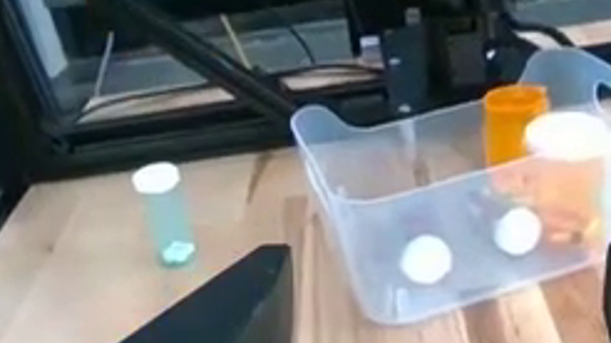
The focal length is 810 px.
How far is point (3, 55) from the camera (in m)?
0.599
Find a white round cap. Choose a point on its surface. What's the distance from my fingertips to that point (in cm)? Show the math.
Where the fingertips would meet: pixel (463, 274), depth ≈ 10.9 cm
White round cap: pixel (570, 135), depth ≈ 43.8 cm
Forward = object depth − fingertip depth = 43.8 − 10.9 = 32.9 cm
Right of the fingertips ≈ 9.0 cm
Down from the fingertips ≈ -1.9 cm
Distance = √(forward² + right² + down²) = √(32.9² + 9.0² + (-1.9)²) = 34.2 cm
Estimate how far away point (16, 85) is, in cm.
60.9
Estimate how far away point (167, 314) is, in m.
0.082
